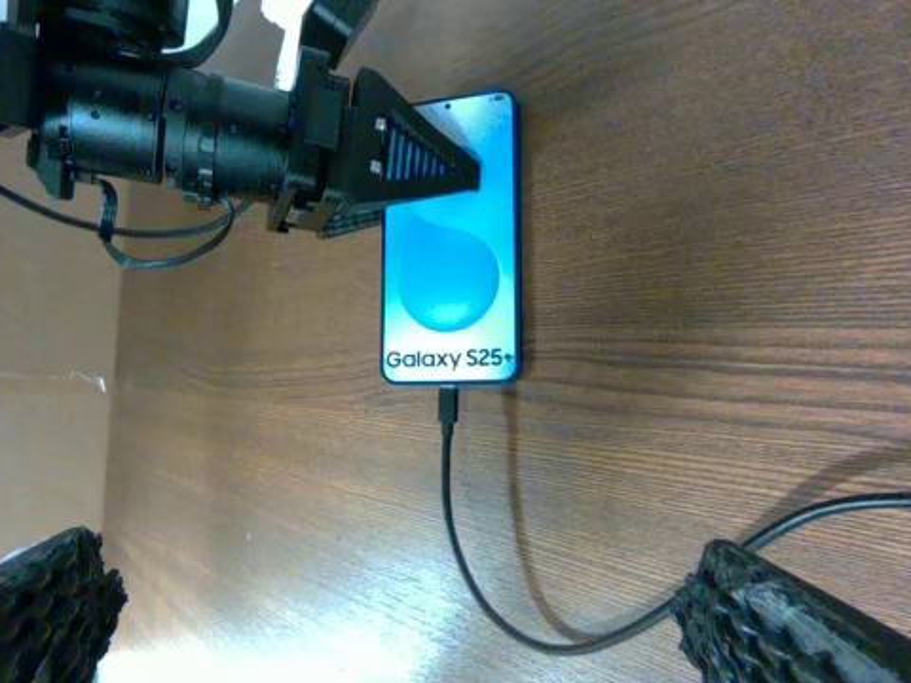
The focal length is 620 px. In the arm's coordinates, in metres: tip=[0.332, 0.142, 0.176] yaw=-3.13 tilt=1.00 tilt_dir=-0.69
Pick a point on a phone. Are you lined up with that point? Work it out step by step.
Phone: at (450, 293)
Spot straight below the gripper: (815, 492)
Gap right in the picture ≈ -0.158 m
Gap up in the picture ≈ 0.095 m
Picture right, in the arm's axes = (cos(yaw), sin(yaw)) = (cos(-3.13), sin(-3.13)) = (-1.000, -0.012)
Picture up, in the arm's axes = (-sin(yaw), cos(yaw)) = (0.012, -1.000)
Move = gap right × picture right + gap up × picture up = -0.158 × (-1.000, -0.012) + 0.095 × (0.012, -1.000) = (0.159, -0.093) m
Goal = tip + move = (0.332, 0.142) + (0.159, -0.093) = (0.491, 0.049) m
Distance to move = √(0.159² + (-0.093)²) = 0.184 m
Lined up (within 0.02 m)? 0.184 ≥ 0.02, so no
